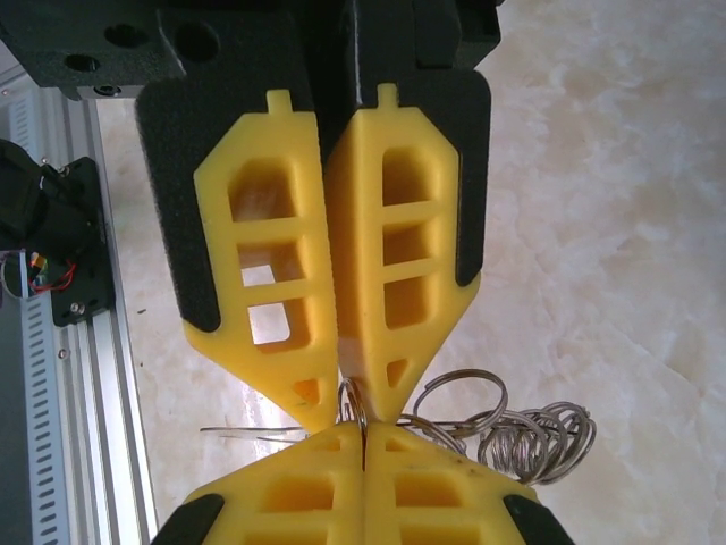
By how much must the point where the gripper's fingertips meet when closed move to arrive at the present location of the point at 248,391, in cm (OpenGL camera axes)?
(-10.4, -6.8, -31.0)

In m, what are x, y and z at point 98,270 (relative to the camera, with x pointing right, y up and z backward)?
(-0.284, 0.007, -0.474)

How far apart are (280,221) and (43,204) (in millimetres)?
475

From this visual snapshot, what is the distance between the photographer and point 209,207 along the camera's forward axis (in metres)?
0.068

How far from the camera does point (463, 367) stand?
366mm

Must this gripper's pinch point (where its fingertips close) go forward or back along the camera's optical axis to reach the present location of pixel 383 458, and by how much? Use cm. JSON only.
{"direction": "back", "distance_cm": 1.9}

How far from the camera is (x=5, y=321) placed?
0.497 meters

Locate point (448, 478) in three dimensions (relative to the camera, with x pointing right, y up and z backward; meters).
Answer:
(0.013, -0.032, -0.070)

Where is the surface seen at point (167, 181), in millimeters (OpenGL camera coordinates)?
(-29, 14, -65)

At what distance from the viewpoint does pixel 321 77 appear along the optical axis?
8.6cm

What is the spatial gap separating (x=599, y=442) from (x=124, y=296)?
46.0cm

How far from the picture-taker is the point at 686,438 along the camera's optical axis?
31.5 cm

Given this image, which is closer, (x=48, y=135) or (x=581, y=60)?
(x=581, y=60)

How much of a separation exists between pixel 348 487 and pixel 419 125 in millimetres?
60

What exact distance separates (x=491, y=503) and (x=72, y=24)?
0.099 meters

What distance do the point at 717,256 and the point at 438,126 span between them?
0.374 metres

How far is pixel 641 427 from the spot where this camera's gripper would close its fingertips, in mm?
316

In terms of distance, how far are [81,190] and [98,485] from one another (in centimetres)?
32.1

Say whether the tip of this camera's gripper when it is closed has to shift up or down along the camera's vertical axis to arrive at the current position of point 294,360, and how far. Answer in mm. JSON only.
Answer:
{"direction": "up", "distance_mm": 20}

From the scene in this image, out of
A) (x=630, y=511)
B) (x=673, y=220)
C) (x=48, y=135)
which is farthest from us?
(x=48, y=135)

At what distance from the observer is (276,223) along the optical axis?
0.238 feet

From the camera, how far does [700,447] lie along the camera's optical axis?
312mm

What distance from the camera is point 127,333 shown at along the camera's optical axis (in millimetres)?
454

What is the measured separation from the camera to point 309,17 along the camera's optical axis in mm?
75

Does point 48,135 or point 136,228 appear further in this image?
point 48,135

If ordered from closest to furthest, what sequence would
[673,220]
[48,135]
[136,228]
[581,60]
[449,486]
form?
[449,486]
[673,220]
[581,60]
[136,228]
[48,135]

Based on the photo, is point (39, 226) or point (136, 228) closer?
point (39, 226)
